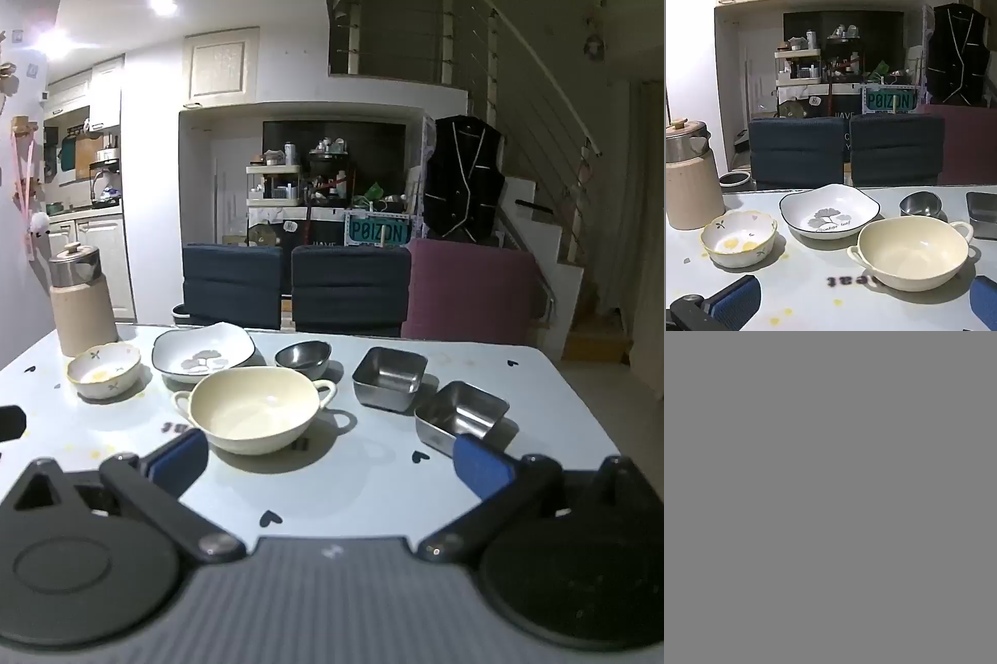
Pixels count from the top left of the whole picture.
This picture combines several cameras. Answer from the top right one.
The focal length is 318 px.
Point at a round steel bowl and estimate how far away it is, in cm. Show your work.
Location: (920, 203)
Edge pixels: (900, 202), (941, 205)
Size in the image = sqrt((941 - 900)^2 + (205 - 202)^2) = 41 px
Real size: about 8.8 cm
Distance = focal length * real size / size in the image = 318 * 8.8 / 41 = 68.3 cm
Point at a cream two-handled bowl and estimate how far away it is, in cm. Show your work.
Location: (912, 250)
Edge pixels: (855, 245), (964, 260)
Size in the image = sqrt((964 - 855)^2 + (260 - 245)^2) = 110 px
Real size: about 17.2 cm
Distance = focal length * real size / size in the image = 318 * 17.2 / 110 = 49.7 cm
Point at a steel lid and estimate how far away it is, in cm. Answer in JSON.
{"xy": [680, 144], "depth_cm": 54.3}
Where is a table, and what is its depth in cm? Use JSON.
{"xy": [824, 311], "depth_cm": 43.9}
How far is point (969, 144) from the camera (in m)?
2.044
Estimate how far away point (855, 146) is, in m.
1.157
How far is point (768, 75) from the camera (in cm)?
235.5
